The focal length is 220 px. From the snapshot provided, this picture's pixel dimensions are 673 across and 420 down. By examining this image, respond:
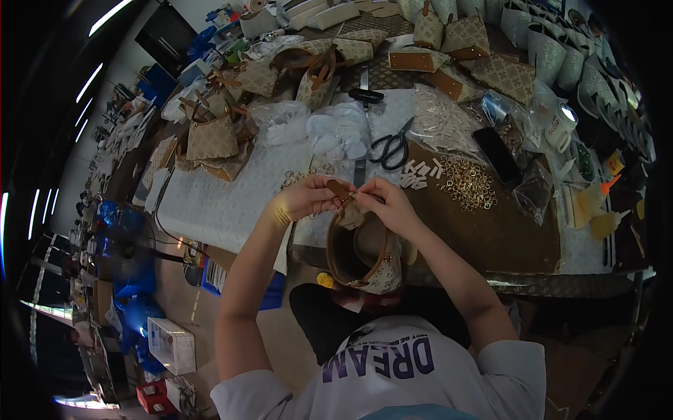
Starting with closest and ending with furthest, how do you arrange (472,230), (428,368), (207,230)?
(428,368)
(472,230)
(207,230)

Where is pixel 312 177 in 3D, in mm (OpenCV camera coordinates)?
(-35, -71, 387)

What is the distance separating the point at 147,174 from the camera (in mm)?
1066

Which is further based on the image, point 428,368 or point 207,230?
point 207,230

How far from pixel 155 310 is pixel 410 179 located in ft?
8.73

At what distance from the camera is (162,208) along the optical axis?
2.713ft

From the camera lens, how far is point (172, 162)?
96.1 centimetres

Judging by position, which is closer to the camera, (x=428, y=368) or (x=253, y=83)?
(x=428, y=368)

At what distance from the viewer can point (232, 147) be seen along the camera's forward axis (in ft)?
2.04

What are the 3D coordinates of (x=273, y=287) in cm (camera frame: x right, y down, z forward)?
(-37.1, 45.6, 130.7)

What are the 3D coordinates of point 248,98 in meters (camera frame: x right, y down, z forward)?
(-0.326, -0.467, 0.712)

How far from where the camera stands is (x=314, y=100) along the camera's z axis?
61.8 centimetres

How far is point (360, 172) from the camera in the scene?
54.5 cm

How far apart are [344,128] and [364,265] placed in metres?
0.34

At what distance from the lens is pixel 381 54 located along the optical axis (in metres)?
0.71

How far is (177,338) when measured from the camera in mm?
1247

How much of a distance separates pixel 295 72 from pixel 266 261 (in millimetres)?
698

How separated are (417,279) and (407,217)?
186mm

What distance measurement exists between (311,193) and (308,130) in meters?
0.27

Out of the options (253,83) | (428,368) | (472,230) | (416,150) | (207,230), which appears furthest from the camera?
(207,230)

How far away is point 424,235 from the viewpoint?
0.33 metres

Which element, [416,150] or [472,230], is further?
[416,150]

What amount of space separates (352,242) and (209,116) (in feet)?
2.40
